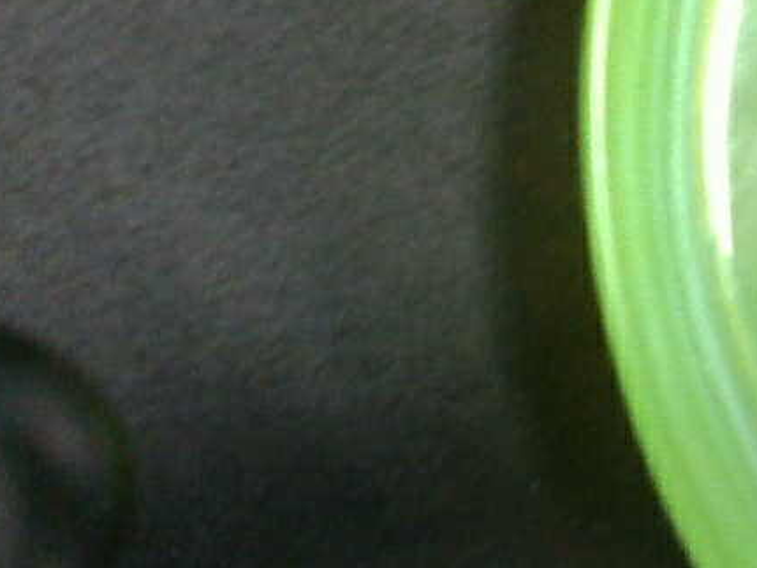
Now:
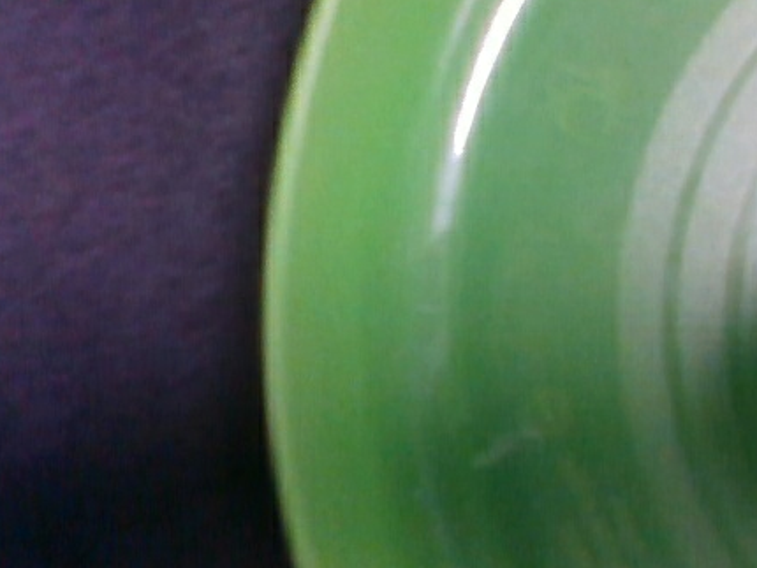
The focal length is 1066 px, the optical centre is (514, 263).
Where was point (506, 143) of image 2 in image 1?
out of view
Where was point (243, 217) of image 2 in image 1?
[502, 105]
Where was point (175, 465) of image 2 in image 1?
[460, 361]
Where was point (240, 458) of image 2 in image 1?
[524, 348]
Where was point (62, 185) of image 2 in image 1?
[319, 92]
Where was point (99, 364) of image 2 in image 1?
[374, 269]
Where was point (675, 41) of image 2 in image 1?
out of view
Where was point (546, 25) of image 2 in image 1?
out of view
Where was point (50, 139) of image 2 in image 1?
[302, 47]
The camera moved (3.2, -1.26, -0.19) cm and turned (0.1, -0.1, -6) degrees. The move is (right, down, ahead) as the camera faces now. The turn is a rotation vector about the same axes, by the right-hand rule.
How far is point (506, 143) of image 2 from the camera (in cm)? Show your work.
In image 1: out of view, so can't triangulate
Estimated depth ≈ 12.2 cm
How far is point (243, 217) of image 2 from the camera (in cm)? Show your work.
In image 1: (502, 105)
Lens distortion: small
Corrected for the turn = (502, 105) rotated by (-0.1, 0.1, 6) degrees = (520, 107)
Shift in x = 520 - 243 = 277 px
Pixels from centre = 520 - 514 = 6 px
Depth = (focal length · move right - pixels from centre · move ahead) / shift = (1066 · 3.2 - 6 · (-0.19)) / 277 = (3411.2 - (-1.14)) / 277 = 3412.34 / 277 = 12.3 cm
